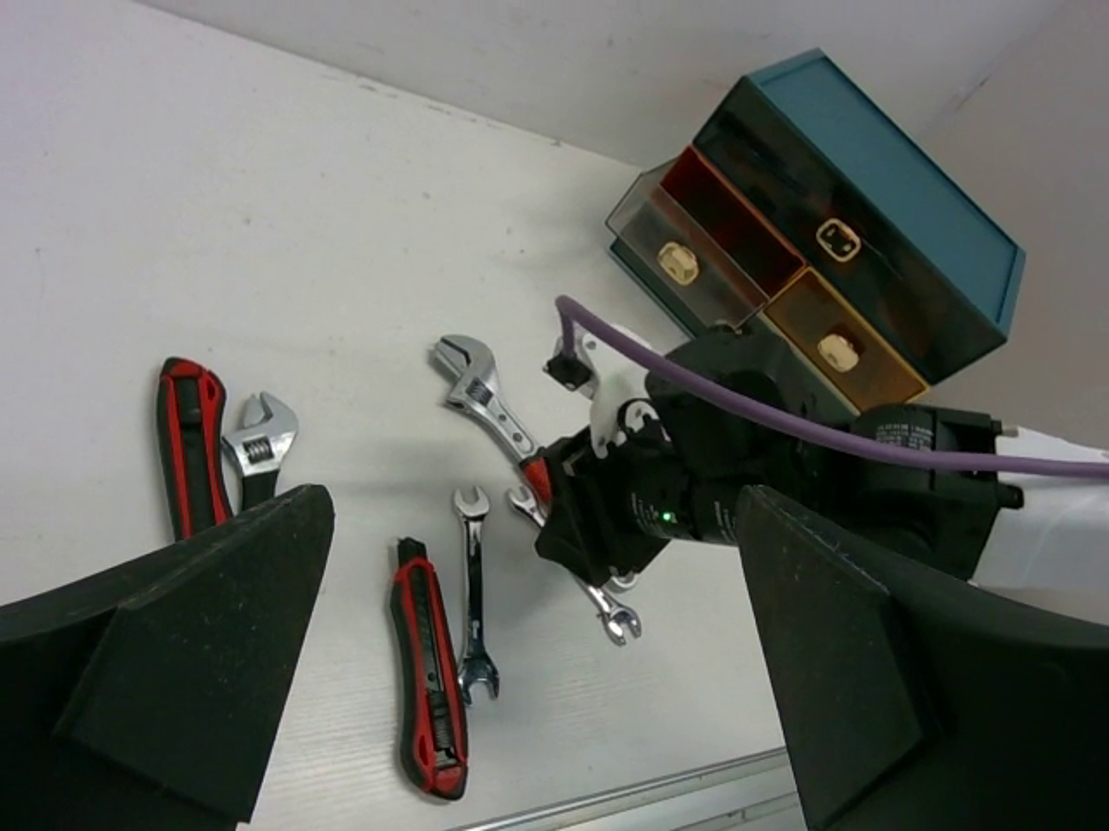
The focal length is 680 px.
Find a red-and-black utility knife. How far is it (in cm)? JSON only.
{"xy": [434, 726], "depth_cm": 39.7}
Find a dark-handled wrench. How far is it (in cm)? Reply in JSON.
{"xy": [617, 618], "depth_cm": 51.4}
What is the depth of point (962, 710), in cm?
6.7
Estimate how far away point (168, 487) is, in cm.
39.6
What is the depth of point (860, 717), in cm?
9.0
